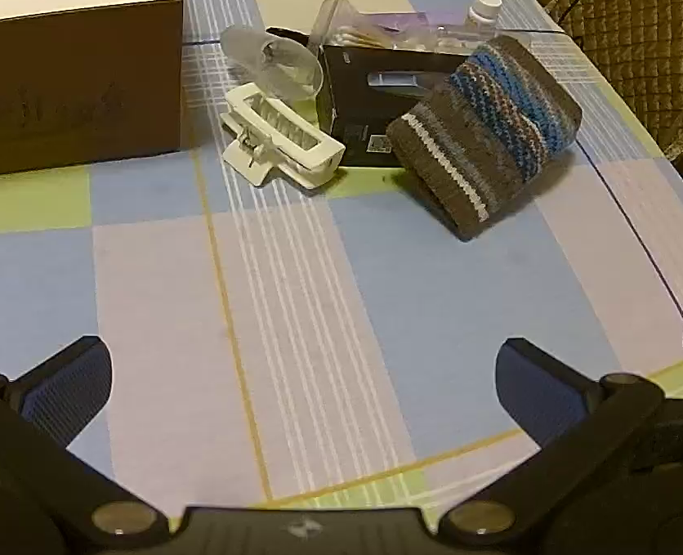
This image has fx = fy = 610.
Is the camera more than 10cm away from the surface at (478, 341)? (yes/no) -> yes
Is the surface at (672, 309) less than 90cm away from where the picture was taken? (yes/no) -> yes
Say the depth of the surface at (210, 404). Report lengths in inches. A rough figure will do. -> Close to 12in.
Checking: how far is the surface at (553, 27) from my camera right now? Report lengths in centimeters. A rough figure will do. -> The surface at (553, 27) sits about 56cm away.
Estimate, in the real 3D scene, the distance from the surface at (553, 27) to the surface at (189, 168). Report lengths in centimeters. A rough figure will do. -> They're about 41cm apart.
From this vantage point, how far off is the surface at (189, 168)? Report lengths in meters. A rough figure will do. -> About 0.37m.
